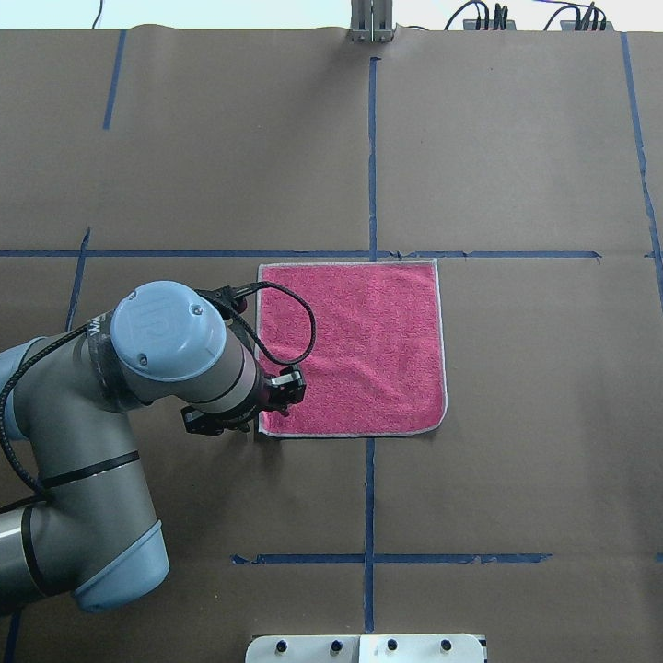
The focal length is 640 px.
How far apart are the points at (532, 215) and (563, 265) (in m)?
0.089
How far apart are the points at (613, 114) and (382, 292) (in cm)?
46.2
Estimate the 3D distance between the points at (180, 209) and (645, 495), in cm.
73.2
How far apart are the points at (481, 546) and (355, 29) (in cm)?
78.4
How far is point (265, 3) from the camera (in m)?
1.201
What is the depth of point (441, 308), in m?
0.868
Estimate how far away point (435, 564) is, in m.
0.756
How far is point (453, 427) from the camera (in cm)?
81.4
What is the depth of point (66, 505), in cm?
49.5
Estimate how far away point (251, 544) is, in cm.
76.1
